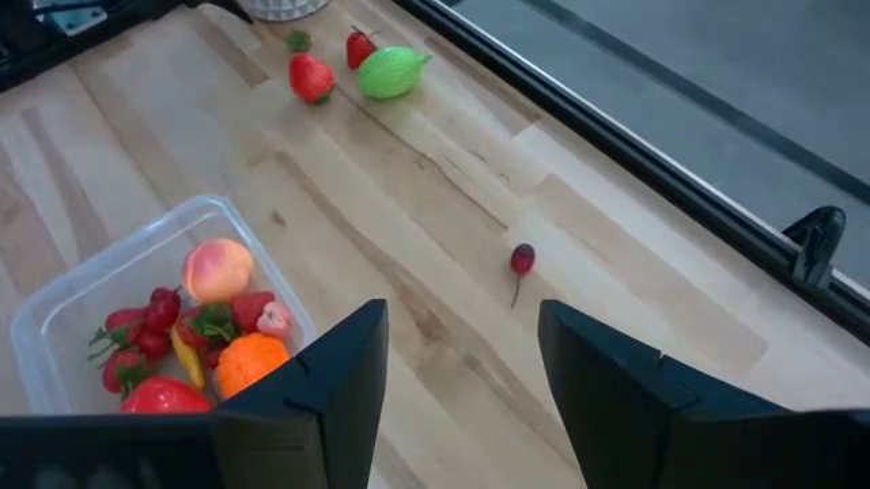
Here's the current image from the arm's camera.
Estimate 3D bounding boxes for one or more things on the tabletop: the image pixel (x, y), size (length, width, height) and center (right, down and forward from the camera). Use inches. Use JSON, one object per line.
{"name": "green toy fruit", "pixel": [389, 72], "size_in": [3.2, 1.5, 1.6], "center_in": [-1.5, -6.8, 18.0]}

